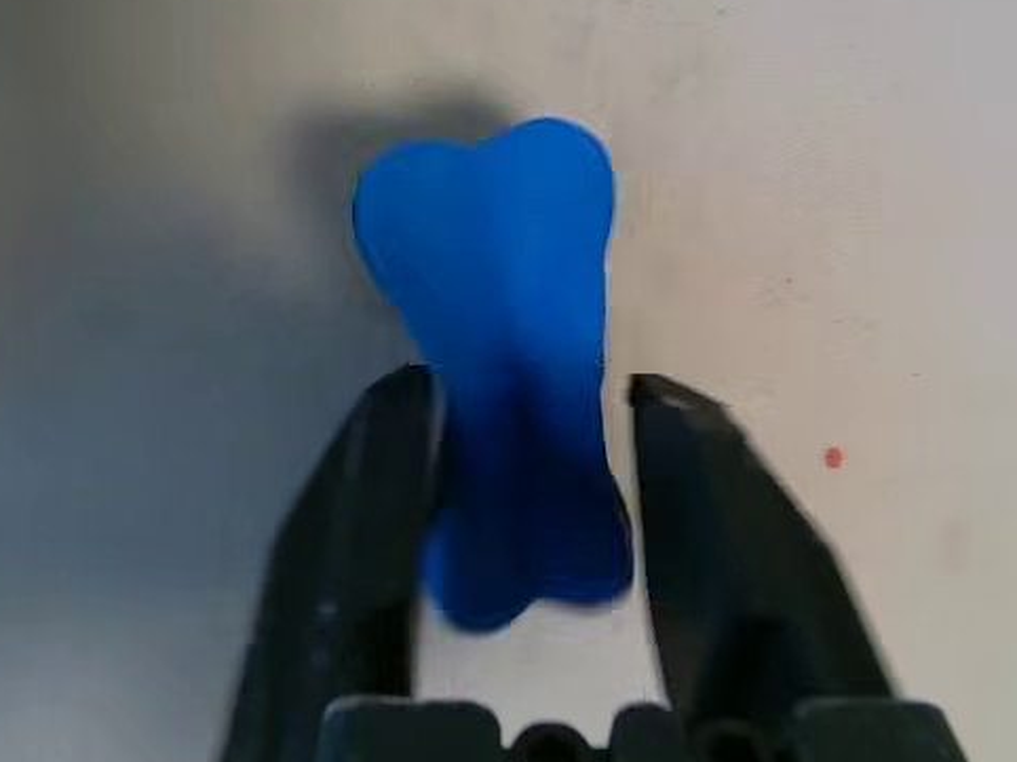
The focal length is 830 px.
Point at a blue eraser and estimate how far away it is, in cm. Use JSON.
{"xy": [484, 239], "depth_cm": 10.7}
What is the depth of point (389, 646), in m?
0.075
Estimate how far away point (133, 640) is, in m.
0.151
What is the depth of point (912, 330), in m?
0.142
